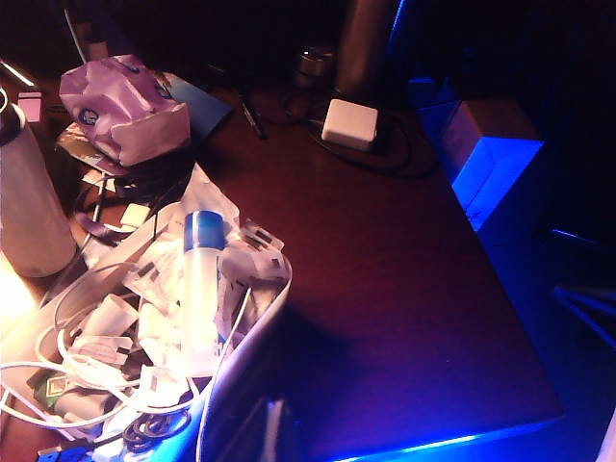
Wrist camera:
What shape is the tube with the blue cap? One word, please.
Cylindrical
Which is nearer in depth, the purple packet seen at x=125, y=106 or the point seen at x=253, y=327?
That would be the point seen at x=253, y=327.
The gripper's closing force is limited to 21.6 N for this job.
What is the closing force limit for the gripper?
It's 21.6 N.
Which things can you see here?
I can see a bin of small packets, a blue-capped tube, white and dark cables, a crumpled purple wrapper, a small white block, a pale cylinder and a box lit blue.
What is the true 3D distance from the purple packet seen at x=125, y=106 to the point seen at x=253, y=327?
Around 12.3 inches, point to point.
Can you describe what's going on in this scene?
A dark reddish-brown table in a dim room holds a cluttered bin of small packets and cables, with a blue-capped tube lying on top. Behind it are a crumpled purple wrapper, a small white block and some dark cables. Warm light falls on the left side, while blue light glows along the table's edge and on a box to the right.
